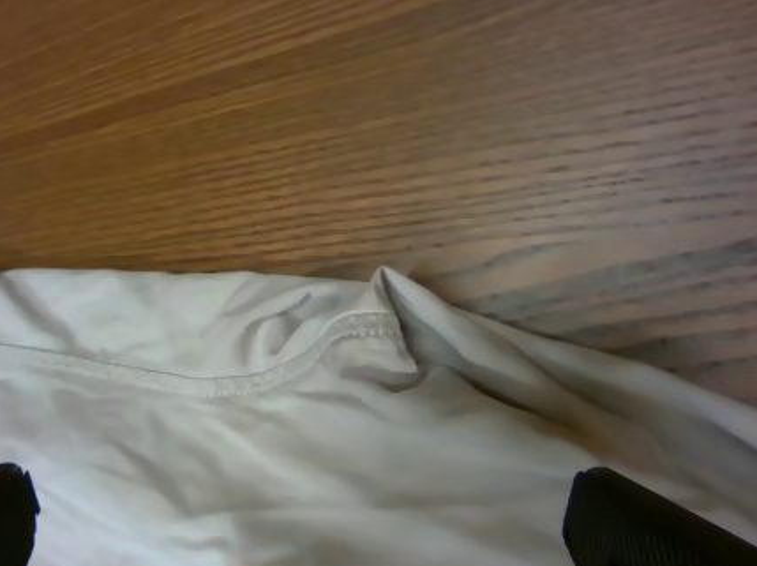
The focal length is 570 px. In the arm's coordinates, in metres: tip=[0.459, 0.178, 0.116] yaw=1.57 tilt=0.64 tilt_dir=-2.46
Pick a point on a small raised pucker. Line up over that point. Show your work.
Small raised pucker: pixel (390, 307)
Going straight down, the gripper lands at: (439, 404)
Offset right in the picture ≈ -0.017 m
Offset up in the picture ≈ 0.033 m
Picture right, in the arm's axes = (cos(yaw), sin(yaw)) = (cos(1.57), sin(1.57)) = (0.001, 1.000)
Picture up, in the arm's axes = (-sin(yaw), cos(yaw)) = (-1.000, 0.001)
Move = offset right * picture right + offset up * picture up = -0.017 * (0.001, 1.000) + 0.033 * (-1.000, 0.001) = (-0.033, -0.017) m
Goal = tip + move = (0.459, 0.178) + (-0.033, -0.017) = (0.426, 0.161) m
Distance to move = sqrt((-0.033)^2 + (-0.017)^2) = 0.037 m
Lined up already (within 0.02 m)? 0.037 >= 0.02, so no
